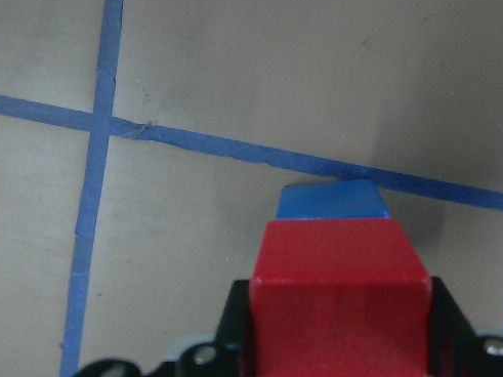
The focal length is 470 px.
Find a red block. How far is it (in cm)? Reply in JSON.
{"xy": [340, 286], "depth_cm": 12.4}
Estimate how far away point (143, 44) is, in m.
0.236
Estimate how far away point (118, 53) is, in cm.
23.7
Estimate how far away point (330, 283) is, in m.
0.124
